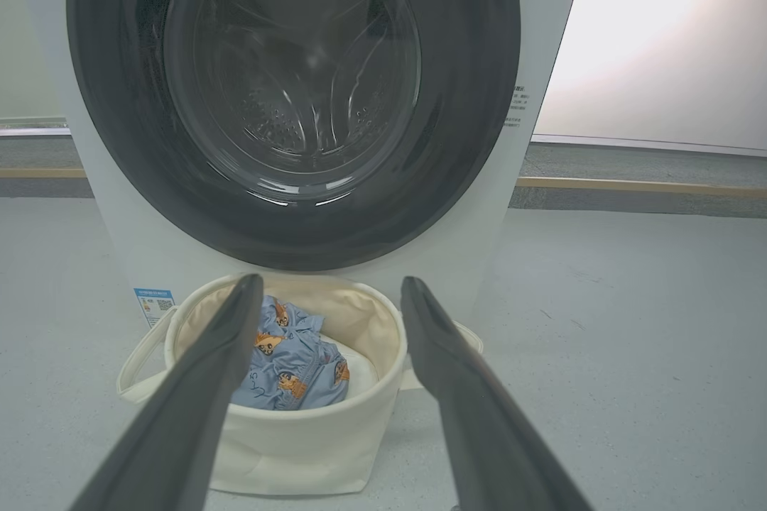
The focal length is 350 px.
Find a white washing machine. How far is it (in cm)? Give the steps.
Pixel: (303, 128)
Opposite edges: (82, 160), (522, 160)
Size in pixels = 522 − 82 = 440 px
Real size ≈ 60.7 cm
Depth = focal length × real size ÷ size in pixels = 350 × 60.7 ÷ 440 = 48.3 cm
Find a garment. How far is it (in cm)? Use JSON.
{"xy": [297, 380], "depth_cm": 45.4}
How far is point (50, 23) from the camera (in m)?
0.385
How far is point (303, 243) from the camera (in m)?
0.501
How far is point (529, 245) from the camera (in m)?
1.054
